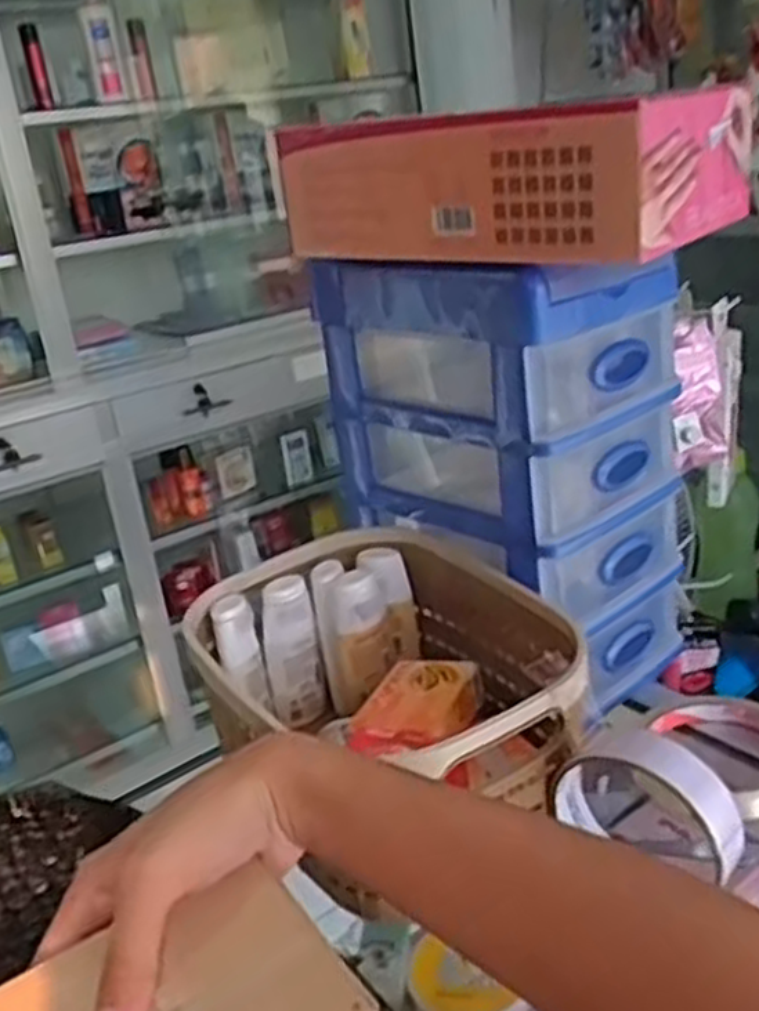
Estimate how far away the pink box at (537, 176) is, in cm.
51.3
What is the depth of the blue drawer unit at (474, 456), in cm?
60.5
